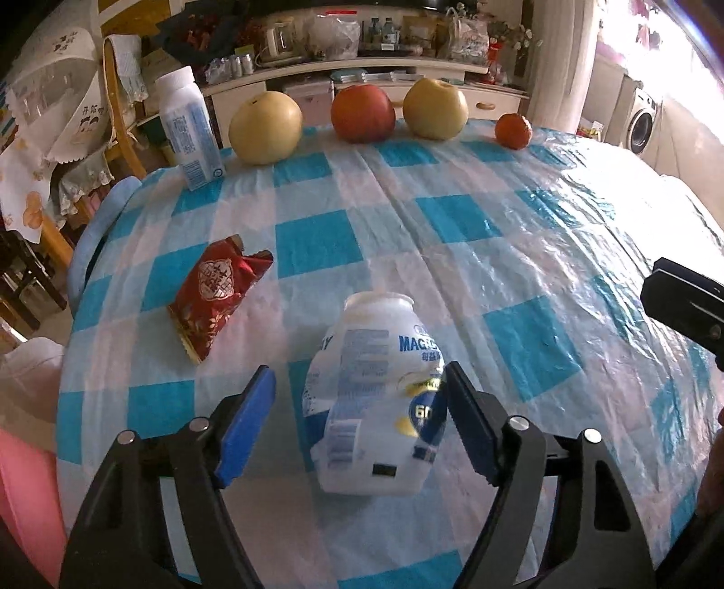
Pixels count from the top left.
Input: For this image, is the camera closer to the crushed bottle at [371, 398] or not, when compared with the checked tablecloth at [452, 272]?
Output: yes
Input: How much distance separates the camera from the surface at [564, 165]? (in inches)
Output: ~10.8 inches
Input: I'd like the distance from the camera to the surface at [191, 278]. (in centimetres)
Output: ~13.8 centimetres
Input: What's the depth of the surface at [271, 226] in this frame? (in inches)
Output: ~7.8 inches
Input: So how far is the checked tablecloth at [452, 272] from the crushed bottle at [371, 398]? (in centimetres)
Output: ~10.3 centimetres
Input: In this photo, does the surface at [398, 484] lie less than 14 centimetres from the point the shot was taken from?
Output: yes
